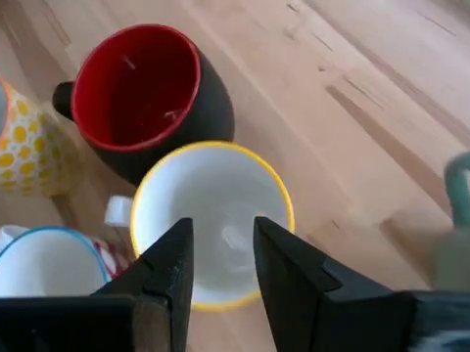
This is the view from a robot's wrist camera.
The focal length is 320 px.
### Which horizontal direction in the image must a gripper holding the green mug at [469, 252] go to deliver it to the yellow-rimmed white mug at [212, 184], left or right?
left

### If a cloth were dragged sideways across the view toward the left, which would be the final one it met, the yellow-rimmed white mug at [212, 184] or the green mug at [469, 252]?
the yellow-rimmed white mug

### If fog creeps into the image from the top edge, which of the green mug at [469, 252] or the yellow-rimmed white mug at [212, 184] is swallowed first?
the yellow-rimmed white mug

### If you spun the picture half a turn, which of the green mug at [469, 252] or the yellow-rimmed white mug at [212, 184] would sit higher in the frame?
the green mug

